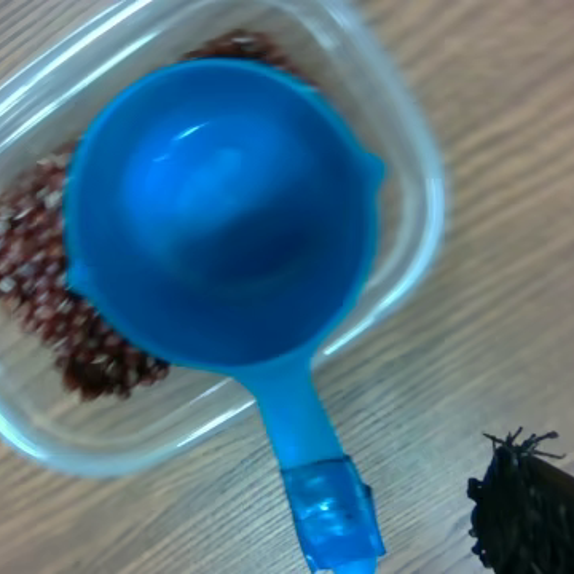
From the fingertips, how far forward (along the gripper axis) is the blue scoop (millimeters)?
=> Close to 108 millimetres.
Does the ray from the fingers go within 30 millimetres of the blue scoop? (yes/no)
=> yes
